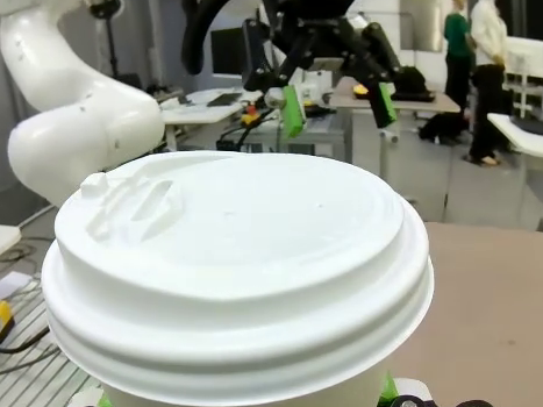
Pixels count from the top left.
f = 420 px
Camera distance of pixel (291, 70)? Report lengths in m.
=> 0.343
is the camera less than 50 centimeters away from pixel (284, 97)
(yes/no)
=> yes
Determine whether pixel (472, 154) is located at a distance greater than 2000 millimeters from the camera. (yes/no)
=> yes
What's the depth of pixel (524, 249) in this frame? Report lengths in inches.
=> 24.7
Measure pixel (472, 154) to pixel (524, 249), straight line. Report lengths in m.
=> 3.792
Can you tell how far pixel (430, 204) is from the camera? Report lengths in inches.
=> 115.6
